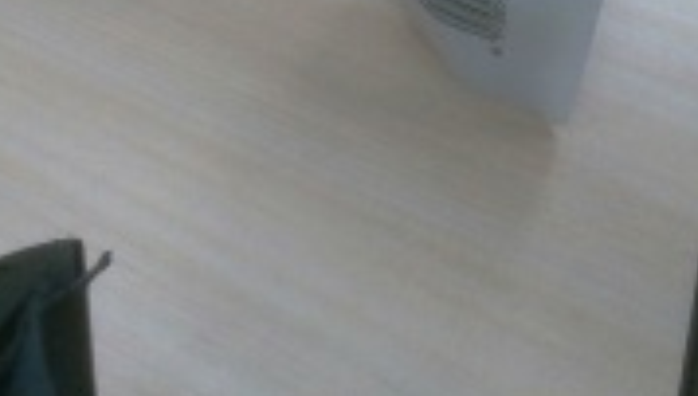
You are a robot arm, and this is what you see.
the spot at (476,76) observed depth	19 centimetres
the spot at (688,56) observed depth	20 centimetres
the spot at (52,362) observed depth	8 centimetres
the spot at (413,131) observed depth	19 centimetres
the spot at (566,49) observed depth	17 centimetres
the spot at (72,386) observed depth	9 centimetres
